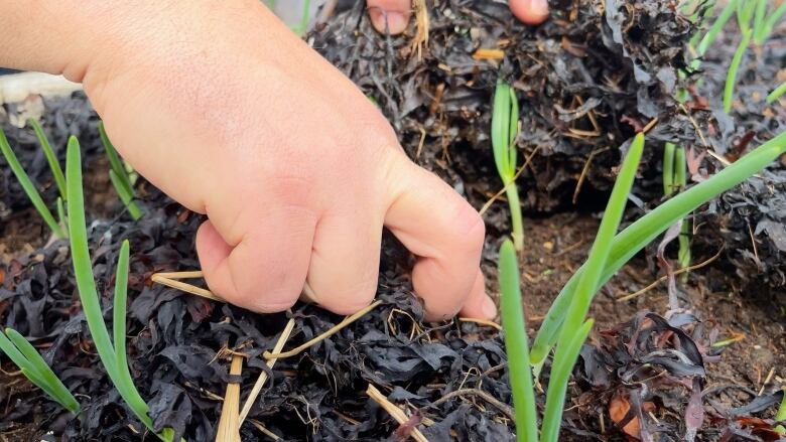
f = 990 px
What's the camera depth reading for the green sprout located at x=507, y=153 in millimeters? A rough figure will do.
591

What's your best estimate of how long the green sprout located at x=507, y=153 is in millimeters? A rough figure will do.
101

